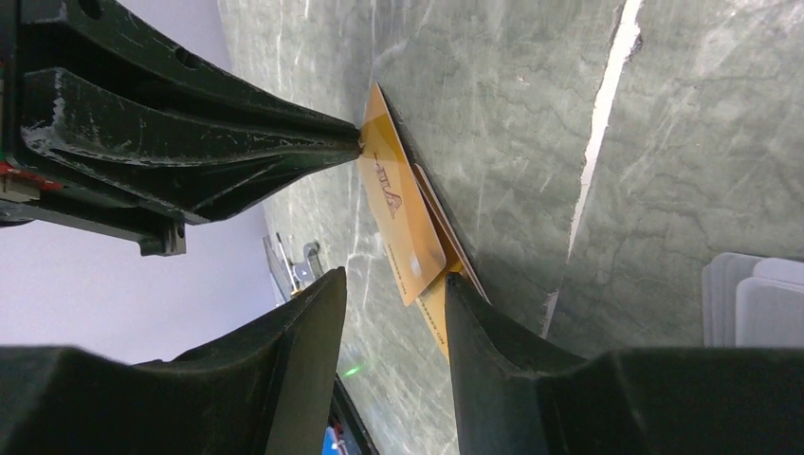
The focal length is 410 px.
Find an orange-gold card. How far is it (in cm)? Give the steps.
Position in the image: (414, 250)
Edges: (366, 114), (427, 286)
Apparent size = √((427 − 366)² + (286 − 114)²) = 182 px
Actual size ≈ 8.3 cm
Distance = focal length × actual size / apparent size = 410 × 8.3 / 182 = 18.7 cm
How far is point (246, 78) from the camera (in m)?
0.43
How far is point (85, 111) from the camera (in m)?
0.11
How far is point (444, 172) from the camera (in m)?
0.15
